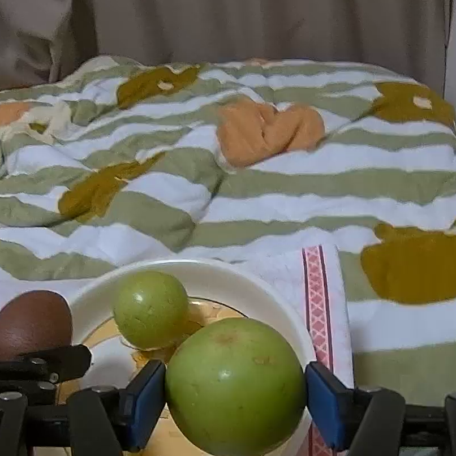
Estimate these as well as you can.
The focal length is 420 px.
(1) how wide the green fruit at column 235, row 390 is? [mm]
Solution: 44 mm
